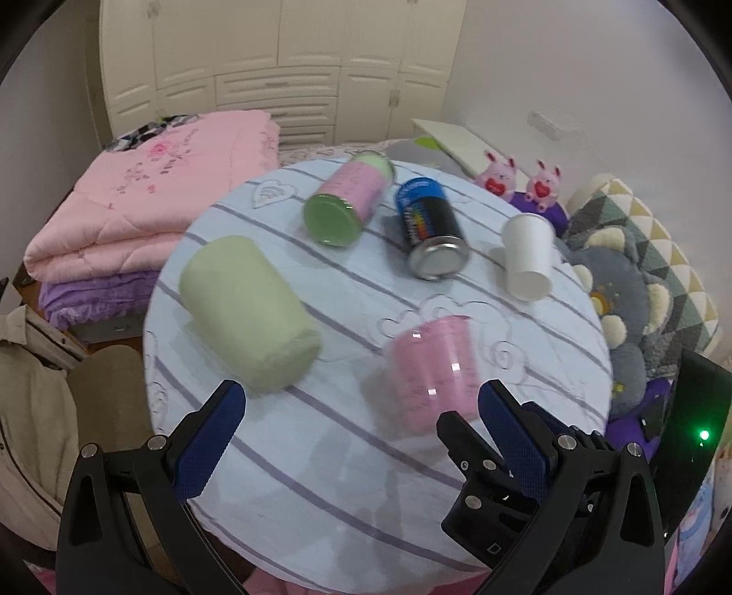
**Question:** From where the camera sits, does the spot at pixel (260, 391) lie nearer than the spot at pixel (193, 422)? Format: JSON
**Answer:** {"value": false}

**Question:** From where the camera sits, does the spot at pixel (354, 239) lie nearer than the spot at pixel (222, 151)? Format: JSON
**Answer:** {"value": true}

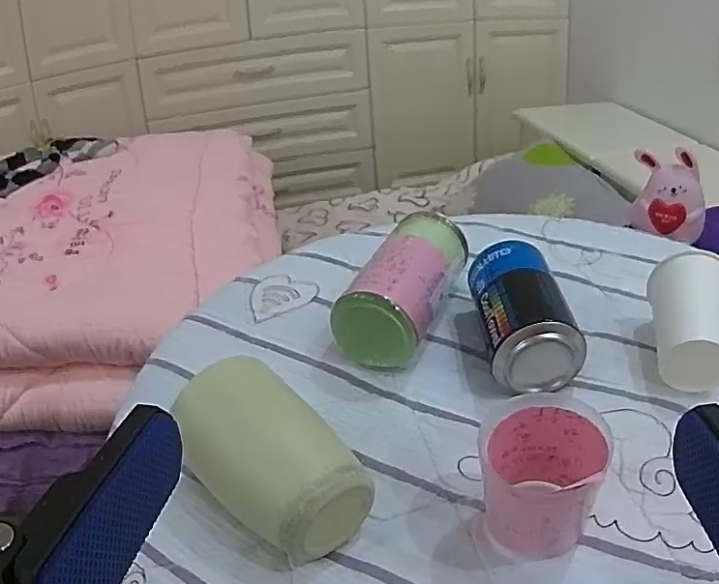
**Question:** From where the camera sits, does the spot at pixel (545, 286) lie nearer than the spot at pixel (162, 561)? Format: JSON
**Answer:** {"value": false}

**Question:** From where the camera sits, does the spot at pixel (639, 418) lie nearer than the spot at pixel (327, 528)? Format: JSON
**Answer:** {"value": false}

